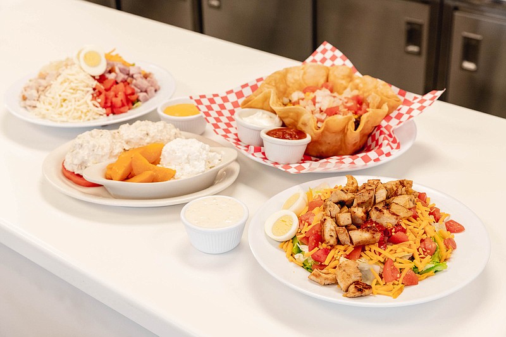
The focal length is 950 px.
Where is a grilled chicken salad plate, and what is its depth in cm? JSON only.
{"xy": [364, 238], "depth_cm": 103.9}
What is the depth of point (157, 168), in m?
1.197
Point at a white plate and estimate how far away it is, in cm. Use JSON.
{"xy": [411, 295], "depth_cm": 99.9}
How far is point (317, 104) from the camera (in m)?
1.316
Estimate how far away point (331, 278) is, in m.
1.019
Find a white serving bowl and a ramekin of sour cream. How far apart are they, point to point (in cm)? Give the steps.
White serving bowl: pixel (159, 186), depth ≈ 118.3 cm
Ramekin of sour cream: pixel (214, 222), depth ≈ 110.6 cm
Difference in the image plane ≈ 8.3 cm
Depth difference = 118.3 - 110.6 = 7.7 cm
Total distance = sqrt(difference in the image plane^2 + depth difference^2) = sqrt(8.3^2 + 7.7^2) = 11.3 cm
